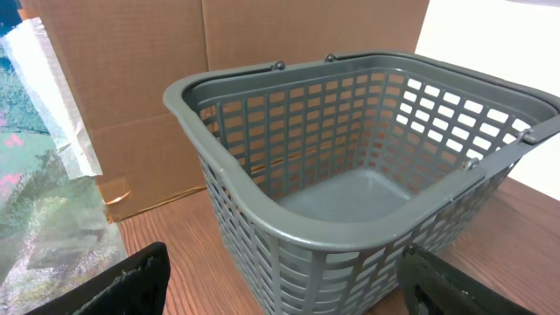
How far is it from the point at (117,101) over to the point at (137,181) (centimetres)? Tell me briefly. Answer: About 14.7 cm, straight-line.
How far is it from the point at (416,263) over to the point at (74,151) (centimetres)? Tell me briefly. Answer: About 48.1 cm, straight-line.
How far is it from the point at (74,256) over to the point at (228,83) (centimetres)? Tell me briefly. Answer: About 42.0 cm, straight-line.
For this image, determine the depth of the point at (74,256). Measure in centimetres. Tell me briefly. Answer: Maybe 49.4 cm.
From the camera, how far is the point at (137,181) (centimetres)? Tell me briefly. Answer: Roughly 49.2 cm from the viewpoint.
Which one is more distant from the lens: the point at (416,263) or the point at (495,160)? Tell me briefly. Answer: The point at (495,160).
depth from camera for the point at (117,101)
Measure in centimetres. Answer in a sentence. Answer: That's 41.3 cm.
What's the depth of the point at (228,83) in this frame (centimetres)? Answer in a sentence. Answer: It's roughly 36.4 cm from the lens.
